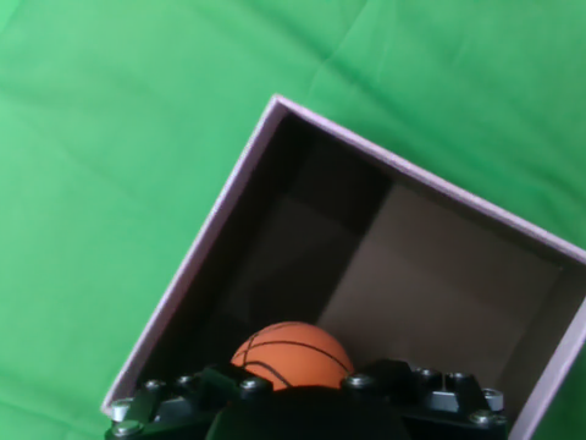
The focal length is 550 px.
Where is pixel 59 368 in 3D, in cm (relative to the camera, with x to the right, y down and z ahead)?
(-12.4, 7.9, 30.0)

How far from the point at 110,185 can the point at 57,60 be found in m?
0.075

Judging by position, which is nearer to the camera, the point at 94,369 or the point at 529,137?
the point at 529,137

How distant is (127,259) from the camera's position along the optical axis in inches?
11.73

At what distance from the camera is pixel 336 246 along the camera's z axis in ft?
0.921

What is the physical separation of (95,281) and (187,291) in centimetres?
8.6

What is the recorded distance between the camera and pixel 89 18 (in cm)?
30.5

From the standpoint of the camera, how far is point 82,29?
0.305 m

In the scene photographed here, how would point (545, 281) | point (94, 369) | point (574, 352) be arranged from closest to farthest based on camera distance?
1. point (574, 352)
2. point (545, 281)
3. point (94, 369)

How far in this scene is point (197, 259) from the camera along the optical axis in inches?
8.89

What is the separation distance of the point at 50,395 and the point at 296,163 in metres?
0.179

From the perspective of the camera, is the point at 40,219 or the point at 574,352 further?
the point at 40,219

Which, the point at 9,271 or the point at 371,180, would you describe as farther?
the point at 9,271

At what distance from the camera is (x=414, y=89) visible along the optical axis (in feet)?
0.924

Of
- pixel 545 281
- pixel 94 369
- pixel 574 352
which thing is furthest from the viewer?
pixel 94 369

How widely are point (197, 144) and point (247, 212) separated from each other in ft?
0.170

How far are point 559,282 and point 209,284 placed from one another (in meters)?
0.167

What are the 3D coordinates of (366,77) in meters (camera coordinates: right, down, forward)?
(0.038, -0.074, 0.285)

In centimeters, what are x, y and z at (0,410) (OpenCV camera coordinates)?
(-15.5, 10.1, 30.3)

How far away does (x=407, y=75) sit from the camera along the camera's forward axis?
0.927ft

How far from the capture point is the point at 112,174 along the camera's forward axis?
301 millimetres

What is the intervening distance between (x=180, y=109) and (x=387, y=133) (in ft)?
0.364

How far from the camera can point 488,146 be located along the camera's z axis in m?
0.276
